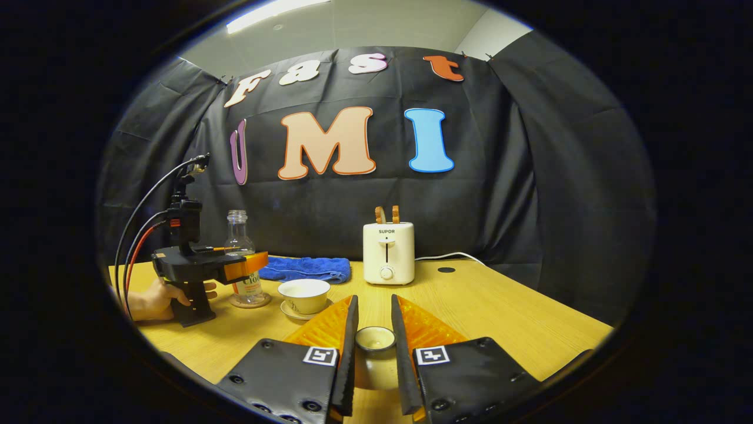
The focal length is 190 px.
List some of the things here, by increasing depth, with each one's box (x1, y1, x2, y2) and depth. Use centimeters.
1. white bowl: [278, 279, 331, 314]; 24.7 cm
2. white toaster: [363, 222, 415, 285]; 43.2 cm
3. blue towel: [259, 257, 351, 284]; 48.0 cm
4. blue letter I: [404, 108, 454, 173]; 63.1 cm
5. orange letter M: [278, 107, 376, 180]; 64.5 cm
6. purple letter U: [230, 119, 248, 186]; 66.5 cm

